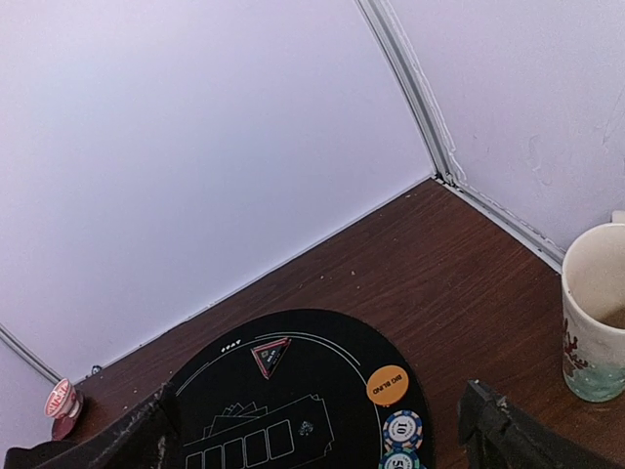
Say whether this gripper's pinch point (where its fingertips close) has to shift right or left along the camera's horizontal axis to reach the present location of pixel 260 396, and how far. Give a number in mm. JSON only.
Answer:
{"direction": "left", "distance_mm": 79}

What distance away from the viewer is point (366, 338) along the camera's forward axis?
398 mm

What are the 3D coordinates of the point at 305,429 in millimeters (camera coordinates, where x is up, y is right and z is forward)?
(-225, -14, 334)

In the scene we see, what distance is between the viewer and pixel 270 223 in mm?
625

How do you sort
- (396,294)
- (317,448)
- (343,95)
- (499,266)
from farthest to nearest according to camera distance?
(343,95) > (396,294) > (499,266) > (317,448)

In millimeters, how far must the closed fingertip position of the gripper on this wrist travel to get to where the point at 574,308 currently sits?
170

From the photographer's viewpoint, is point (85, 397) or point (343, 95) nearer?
point (343, 95)

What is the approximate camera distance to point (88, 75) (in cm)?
44.2

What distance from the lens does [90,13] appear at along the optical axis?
0.391 meters

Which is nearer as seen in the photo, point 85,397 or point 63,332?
point 85,397

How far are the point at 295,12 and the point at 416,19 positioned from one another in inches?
7.89

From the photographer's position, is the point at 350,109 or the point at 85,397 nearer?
the point at 350,109

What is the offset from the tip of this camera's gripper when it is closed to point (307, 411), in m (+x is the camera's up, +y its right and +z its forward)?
(-0.157, -0.014, 0.260)

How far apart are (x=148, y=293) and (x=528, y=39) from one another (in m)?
0.774

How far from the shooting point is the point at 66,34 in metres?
0.396

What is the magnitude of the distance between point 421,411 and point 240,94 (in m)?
0.522

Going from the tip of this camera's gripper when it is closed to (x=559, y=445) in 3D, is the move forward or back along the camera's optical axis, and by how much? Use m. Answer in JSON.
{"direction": "back", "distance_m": 0.043}

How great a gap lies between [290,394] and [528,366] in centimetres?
28.1

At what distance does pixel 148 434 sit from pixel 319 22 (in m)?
0.576

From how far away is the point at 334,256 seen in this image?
1.886 ft

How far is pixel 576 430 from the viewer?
18.6 centimetres

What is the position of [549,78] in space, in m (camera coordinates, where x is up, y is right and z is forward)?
(0.150, 0.227, 0.245)

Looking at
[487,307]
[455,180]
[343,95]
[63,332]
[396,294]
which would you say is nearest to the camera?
[487,307]

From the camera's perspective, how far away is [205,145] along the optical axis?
21.31 inches

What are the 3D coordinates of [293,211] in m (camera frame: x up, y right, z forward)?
(0.039, -0.045, 0.623)

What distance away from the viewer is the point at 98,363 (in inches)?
28.54

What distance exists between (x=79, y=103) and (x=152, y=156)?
18.2 cm
